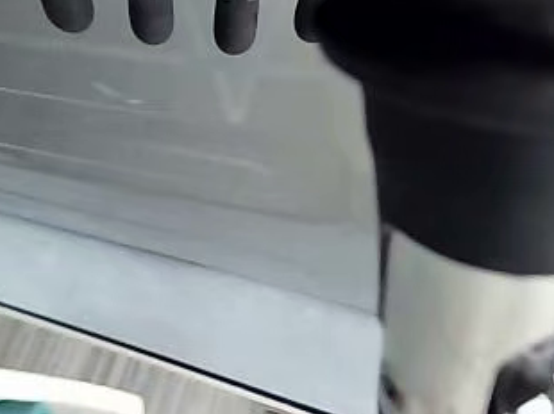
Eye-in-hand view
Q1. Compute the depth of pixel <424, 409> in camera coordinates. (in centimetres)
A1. About 8.7 cm

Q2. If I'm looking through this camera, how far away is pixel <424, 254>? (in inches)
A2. About 2.9 in

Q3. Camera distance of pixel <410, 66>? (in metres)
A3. About 0.055 m

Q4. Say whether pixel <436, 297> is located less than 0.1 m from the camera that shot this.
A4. Yes

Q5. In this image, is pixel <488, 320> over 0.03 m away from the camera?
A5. Yes

